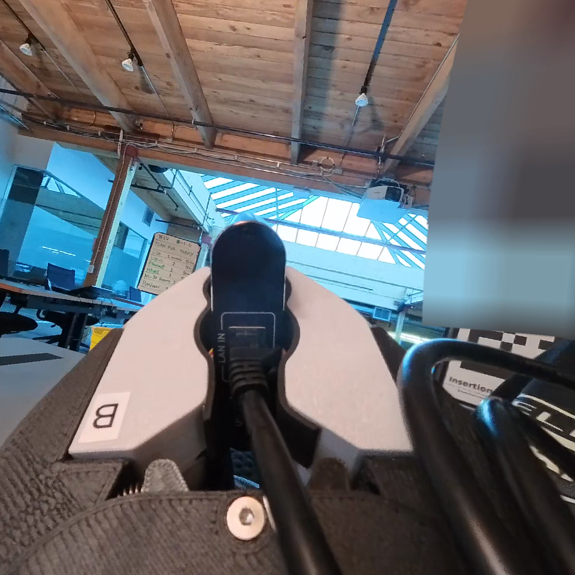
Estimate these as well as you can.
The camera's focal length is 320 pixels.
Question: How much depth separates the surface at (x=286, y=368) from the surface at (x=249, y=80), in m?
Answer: about 3.51 metres

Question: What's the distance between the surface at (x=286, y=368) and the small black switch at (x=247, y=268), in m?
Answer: about 0.03 metres

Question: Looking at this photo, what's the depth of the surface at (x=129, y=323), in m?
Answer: about 0.09 metres

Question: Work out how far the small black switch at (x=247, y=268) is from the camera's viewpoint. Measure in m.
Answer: about 0.10 metres

